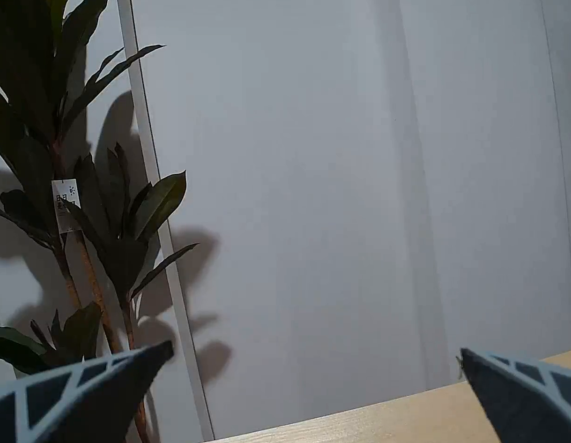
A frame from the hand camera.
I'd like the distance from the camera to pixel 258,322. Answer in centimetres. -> From the lens, pixel 258,322 is about 154.1cm away.
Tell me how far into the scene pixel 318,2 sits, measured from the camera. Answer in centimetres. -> From where the picture was taken, pixel 318,2 is about 146.5cm away.
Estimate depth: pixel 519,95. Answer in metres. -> Measured from the camera, pixel 519,95 is 1.374m away.
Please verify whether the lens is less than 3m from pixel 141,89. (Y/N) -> Y.
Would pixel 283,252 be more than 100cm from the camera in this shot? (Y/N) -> Y.
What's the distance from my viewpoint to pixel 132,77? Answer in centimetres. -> The camera is separated from pixel 132,77 by 127.3cm.
